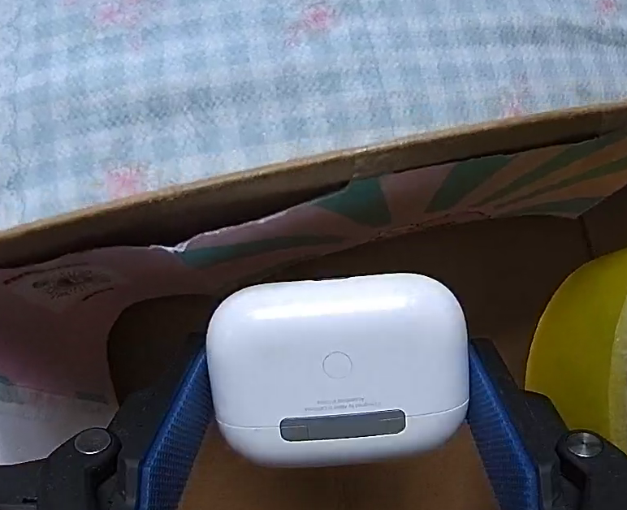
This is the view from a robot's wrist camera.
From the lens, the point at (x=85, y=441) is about 7.7 cm away.
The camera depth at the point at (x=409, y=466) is 18.7 cm.
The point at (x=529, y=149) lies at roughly 11.1 cm from the camera.
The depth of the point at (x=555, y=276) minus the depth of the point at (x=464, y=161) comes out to 8.7 cm.
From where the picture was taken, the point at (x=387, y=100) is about 20.2 cm away.
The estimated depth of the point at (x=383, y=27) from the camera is 20.5 cm.
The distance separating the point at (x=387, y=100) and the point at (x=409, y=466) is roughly 15.2 cm.
